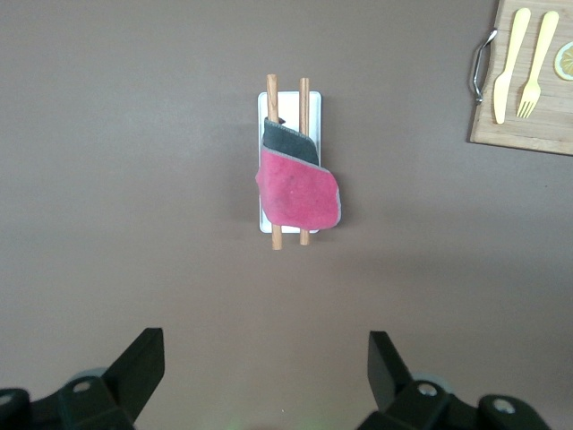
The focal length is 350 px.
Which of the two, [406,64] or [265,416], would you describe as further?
[265,416]

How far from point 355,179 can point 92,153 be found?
475 mm

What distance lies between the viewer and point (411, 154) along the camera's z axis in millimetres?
596

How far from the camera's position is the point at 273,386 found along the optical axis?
67.7 cm

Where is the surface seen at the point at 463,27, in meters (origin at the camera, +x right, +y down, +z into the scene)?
(0.283, -0.312, 0.560)

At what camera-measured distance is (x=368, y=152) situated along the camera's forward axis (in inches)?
23.60

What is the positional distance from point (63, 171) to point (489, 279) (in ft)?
2.625

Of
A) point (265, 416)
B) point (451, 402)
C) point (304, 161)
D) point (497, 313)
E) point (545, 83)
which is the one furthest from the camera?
point (265, 416)

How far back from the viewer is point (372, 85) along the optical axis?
0.582 metres

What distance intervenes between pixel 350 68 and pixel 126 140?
410 millimetres

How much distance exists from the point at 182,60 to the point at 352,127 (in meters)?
0.313

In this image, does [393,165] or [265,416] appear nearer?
[393,165]

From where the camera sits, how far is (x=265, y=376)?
67.5cm

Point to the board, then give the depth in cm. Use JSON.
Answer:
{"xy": [536, 129], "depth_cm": 56.6}

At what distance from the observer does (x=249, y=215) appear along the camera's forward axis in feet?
2.058

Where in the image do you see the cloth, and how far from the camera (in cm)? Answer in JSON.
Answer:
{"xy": [298, 189], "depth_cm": 49.7}

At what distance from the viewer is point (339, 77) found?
1.911 feet

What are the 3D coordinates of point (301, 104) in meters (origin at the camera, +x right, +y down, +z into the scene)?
(0.017, -0.163, 0.494)

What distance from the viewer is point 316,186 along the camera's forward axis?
0.518m
